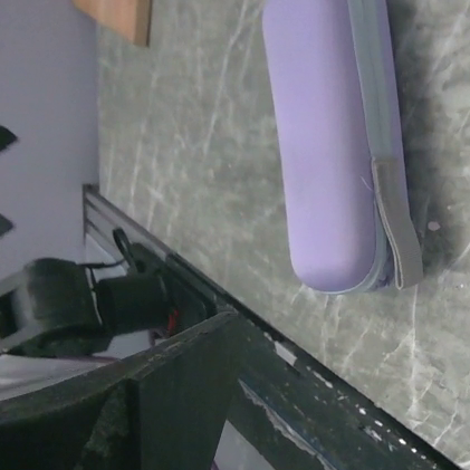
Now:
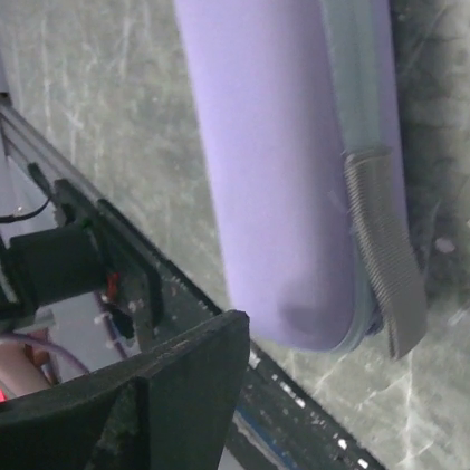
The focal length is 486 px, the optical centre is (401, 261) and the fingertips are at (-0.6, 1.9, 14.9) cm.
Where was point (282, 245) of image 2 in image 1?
[331, 214]
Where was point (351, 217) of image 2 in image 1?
[374, 194]
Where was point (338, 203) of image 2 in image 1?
[367, 184]
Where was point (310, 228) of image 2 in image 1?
[349, 200]
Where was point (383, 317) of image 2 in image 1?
[393, 263]
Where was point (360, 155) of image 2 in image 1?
[379, 159]
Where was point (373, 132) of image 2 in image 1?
[387, 148]
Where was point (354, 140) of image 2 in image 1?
[376, 151]
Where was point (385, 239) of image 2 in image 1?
[395, 211]
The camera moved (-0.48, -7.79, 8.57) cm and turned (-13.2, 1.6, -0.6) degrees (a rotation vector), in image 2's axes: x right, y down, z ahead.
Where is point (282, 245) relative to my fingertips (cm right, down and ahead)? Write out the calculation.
Same point in image 1: (331, 214)
Lens distortion: small
Corrected for the turn = (331, 214) rotated by (13.2, -1.6, 0.6) degrees = (314, 95)
Parallax in y = 95 - 245 = -150 px
Pixels from centre = 95 - 261 = -166 px
Depth = (focal length * move down - pixels from centre * move ahead) / parallax = (486 * (-7.79) - (-166) * 8.57) / (-150) = (-3785.94 - (-1422.62)) / (-150) = -2363.32 / (-150) = 15.8 cm
Right of the camera = (x - centre x) * depth / focal length = (282 - 401) * 15.8 / 486 = -3.9 cm
Down from the camera = (y - centre y) * depth / focal length = (245 - 261) * 15.8 / 486 = -0.5 cm
From the fingertips = (right, down, depth) - fingertips = (-3.9, -0.5, 15.8) - (-0.6, 1.9, 14.9) = (-3.3, -2.4, 0.9) cm
Between the fingers? no
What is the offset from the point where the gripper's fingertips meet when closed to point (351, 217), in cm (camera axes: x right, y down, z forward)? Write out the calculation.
Same point in image 1: (374, 194)
Lens distortion: small
Corrected for the turn = (374, 194) rotated by (13.2, -1.6, 0.6) degrees = (360, 73)
Parallax in y = 73 - 217 = -144 px
Pixels from centre = 73 - 261 = -188 px
Depth = (focal length * move down - pixels from centre * move ahead) / parallax = (486 * (-7.79) - (-188) * 8.57) / (-144) = (-3785.94 - (-1611.16)) / (-144) = -2174.78 / (-144) = 15.1 cm
Right of the camera = (x - centre x) * depth / focal length = (351 - 401) * 15.1 / 486 = -1.6 cm
Down from the camera = (y - centre y) * depth / focal length = (217 - 261) * 15.1 / 486 = -1.4 cm
From the fingertips = (right, down, depth) - fingertips = (-1.6, -1.4, 15.1) - (-0.6, 1.9, 14.9) = (-1.0, -3.3, 0.2) cm
Between the fingers? no
